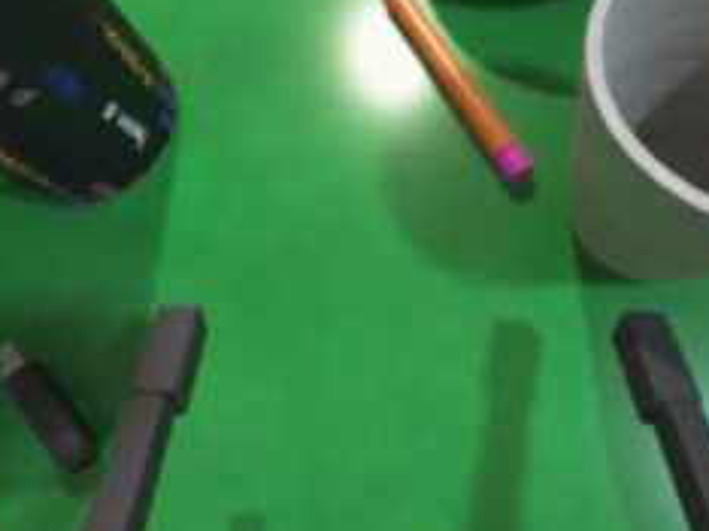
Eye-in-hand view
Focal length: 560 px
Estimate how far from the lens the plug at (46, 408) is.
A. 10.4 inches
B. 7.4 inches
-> B
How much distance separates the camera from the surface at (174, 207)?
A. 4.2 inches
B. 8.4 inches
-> B
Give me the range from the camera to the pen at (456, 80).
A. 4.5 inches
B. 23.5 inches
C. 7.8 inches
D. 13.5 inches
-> C
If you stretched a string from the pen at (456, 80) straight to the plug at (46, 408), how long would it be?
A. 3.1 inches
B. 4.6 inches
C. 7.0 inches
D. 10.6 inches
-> C
